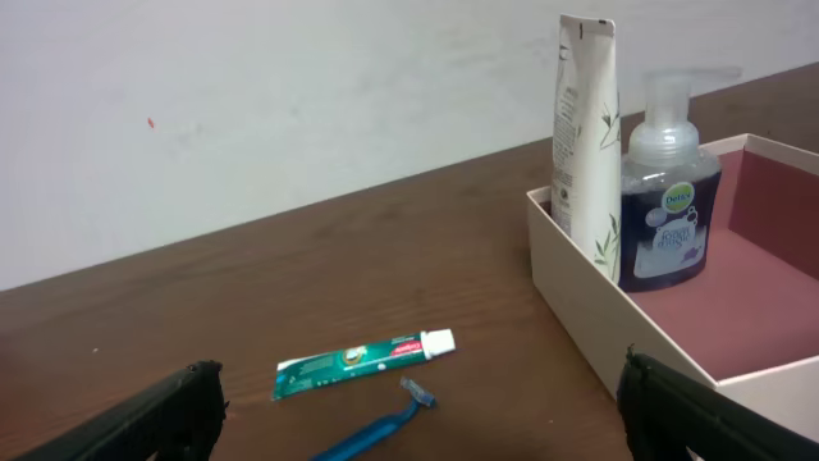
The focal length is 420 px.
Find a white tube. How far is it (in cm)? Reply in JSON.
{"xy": [588, 141], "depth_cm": 24.1}
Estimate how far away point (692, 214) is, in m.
0.298
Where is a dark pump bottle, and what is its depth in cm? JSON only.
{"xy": [667, 192], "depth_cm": 28.4}
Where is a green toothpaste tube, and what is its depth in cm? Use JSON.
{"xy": [362, 361], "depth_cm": 31.6}
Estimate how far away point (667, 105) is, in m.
0.275
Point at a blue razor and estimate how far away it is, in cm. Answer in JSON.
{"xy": [383, 427], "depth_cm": 27.5}
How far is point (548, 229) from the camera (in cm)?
29.5
